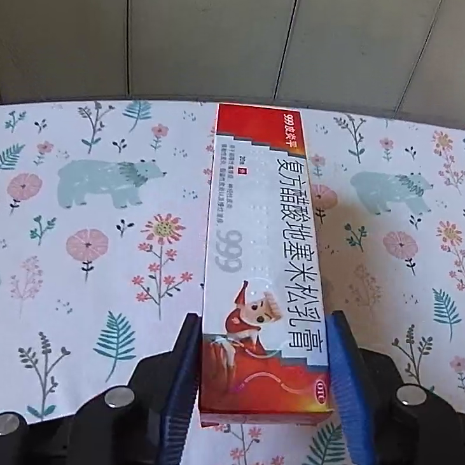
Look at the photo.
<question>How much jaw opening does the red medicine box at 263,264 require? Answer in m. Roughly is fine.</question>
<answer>0.04 m.</answer>
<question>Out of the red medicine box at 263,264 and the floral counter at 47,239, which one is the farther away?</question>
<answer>The floral counter.</answer>
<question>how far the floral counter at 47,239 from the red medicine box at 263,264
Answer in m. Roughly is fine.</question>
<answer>0.13 m.</answer>
